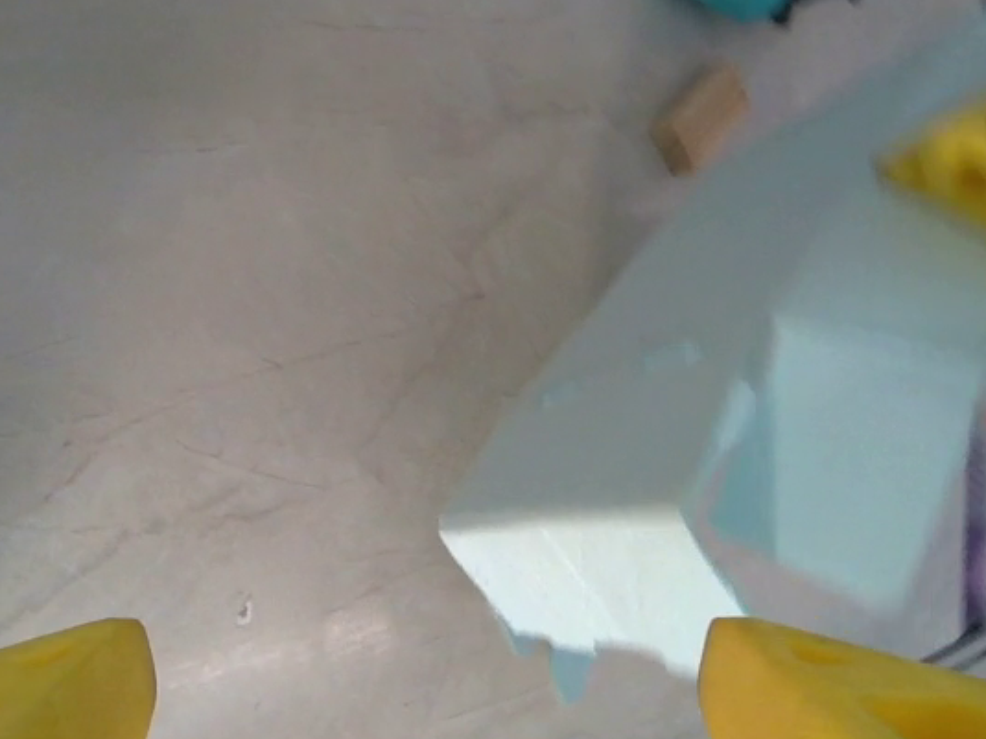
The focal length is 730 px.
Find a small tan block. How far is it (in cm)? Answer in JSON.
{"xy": [699, 118], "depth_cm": 36.4}
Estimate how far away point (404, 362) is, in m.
0.30
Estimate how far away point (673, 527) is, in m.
0.13
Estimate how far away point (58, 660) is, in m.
0.08
